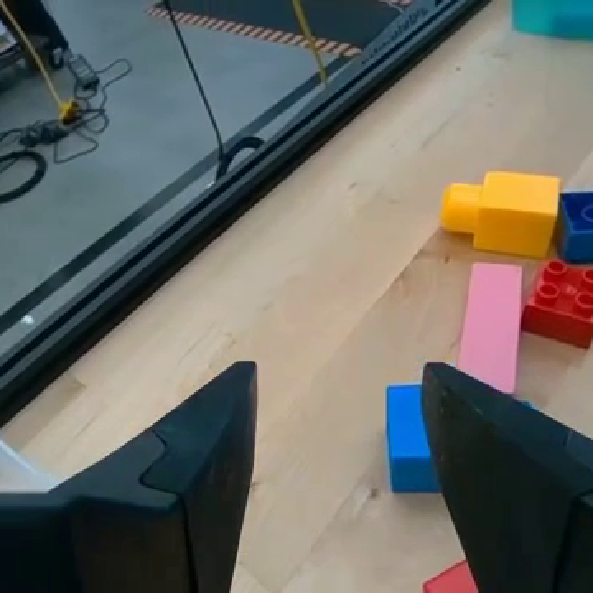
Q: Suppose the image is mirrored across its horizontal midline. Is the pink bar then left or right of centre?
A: right
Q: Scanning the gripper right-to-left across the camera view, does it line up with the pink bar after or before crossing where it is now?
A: before
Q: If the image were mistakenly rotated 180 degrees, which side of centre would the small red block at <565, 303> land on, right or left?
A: left
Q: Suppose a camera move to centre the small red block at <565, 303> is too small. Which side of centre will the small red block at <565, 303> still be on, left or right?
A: right
